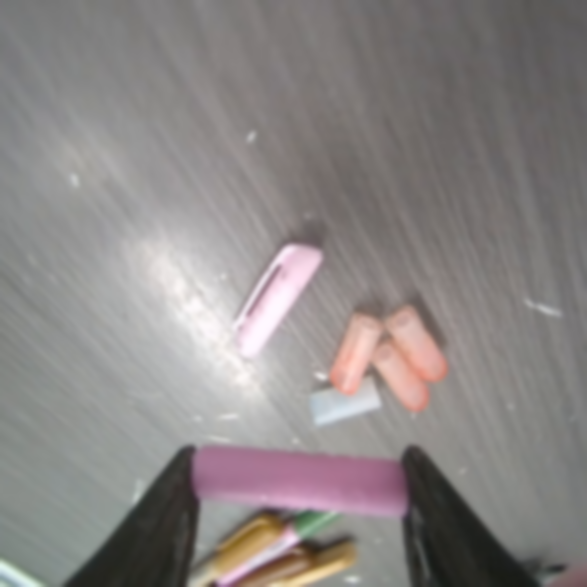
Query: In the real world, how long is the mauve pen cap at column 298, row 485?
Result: Around 5.5 centimetres.
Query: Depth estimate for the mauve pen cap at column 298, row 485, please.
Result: Around 8.4 centimetres.
